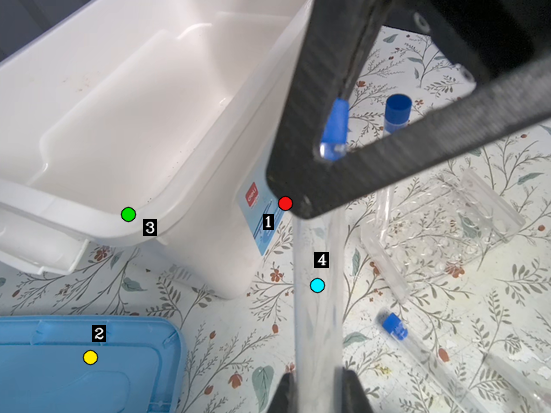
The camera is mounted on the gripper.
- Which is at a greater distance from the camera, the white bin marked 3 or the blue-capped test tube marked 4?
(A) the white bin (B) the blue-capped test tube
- A
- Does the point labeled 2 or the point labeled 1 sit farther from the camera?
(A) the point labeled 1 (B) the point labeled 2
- B
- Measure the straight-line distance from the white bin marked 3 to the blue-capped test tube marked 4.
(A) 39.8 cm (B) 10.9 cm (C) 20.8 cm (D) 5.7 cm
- B
